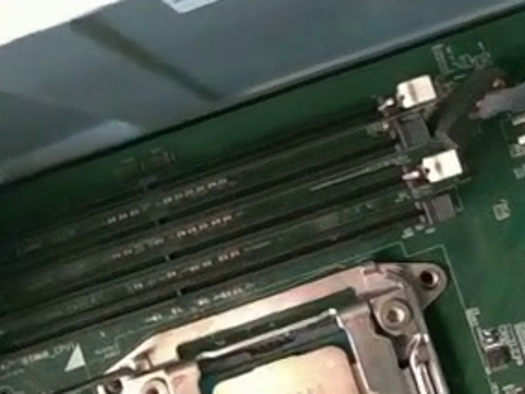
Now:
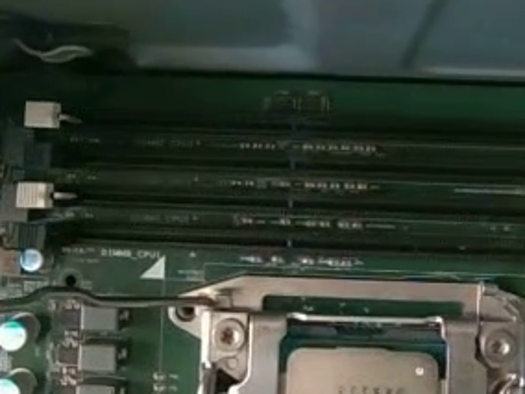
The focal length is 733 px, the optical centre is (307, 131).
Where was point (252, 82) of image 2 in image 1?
[98, 161]
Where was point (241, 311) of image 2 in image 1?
[159, 369]
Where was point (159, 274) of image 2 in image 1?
[80, 362]
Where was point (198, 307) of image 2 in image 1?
[122, 378]
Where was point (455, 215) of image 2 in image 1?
[317, 212]
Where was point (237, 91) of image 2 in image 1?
[88, 174]
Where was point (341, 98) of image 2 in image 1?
[181, 146]
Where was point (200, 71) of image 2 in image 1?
[51, 168]
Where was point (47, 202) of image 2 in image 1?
out of view
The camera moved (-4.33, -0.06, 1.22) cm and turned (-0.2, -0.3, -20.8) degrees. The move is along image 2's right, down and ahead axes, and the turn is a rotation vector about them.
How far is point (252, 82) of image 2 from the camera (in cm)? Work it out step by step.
Match in image 1: (98, 161)
Lens distortion: small
Without the rotation = (98, 161) rotated by (0.2, 0.3, 20.8) degrees = (105, 83)
Parallax in x = 105 - 252 = -147 px
Pixels from centre = 105 - 307 = -202 px
Depth = (focal length × move right - pixels from centre × move ahead) / parallax = (733 × (-4.33) - (-202) × 1.22) / (-147) = (-3173.89 - (-246.44)) / (-147) = -2927.45 / (-147) = 19.9 cm
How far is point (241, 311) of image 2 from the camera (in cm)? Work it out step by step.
Match in image 1: (159, 369)
Lens distortion: small
Without the rotation = (159, 369) rotated by (0.2, 0.3, 20.8) degrees = (89, 299)
Parallax in x = 89 - 241 = -152 px
Pixels from centre = 89 - 307 = -218 px
Depth = (focal length × move right - pixels from centre × move ahead) / parallax = (733 × (-4.33) - (-218) × 1.22) / (-152) = (-3173.89 - (-265.96)) / (-152) = -2907.93 / (-152) = 19.1 cm
